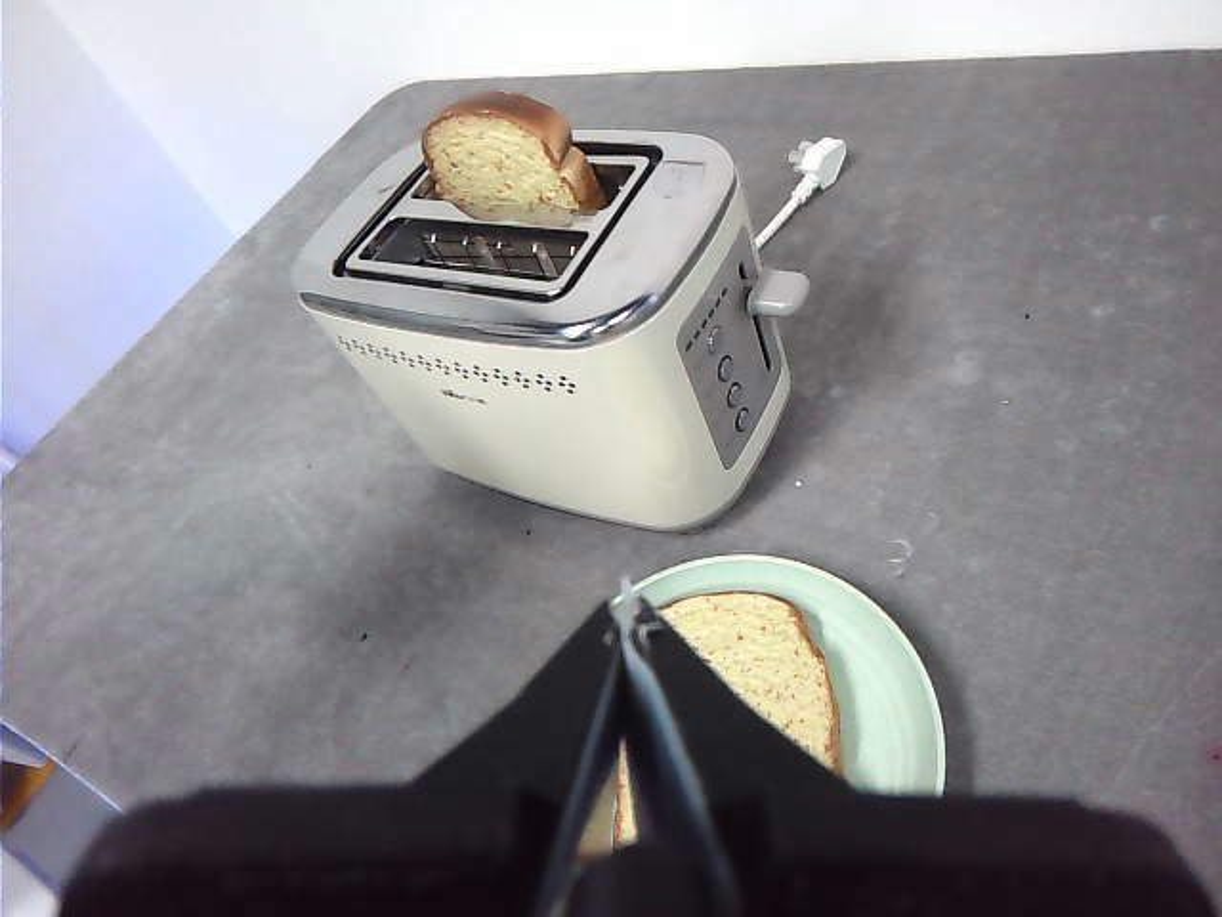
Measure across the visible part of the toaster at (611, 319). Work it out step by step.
Real span ≈ 28.6 cm
Edges: (296, 261), (784, 352)
Span in the image = sqrt((784 - 296)^2 + (352 - 261)^2) = 496 px
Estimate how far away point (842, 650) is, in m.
0.439
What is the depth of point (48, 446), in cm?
80.8
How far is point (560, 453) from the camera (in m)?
0.474
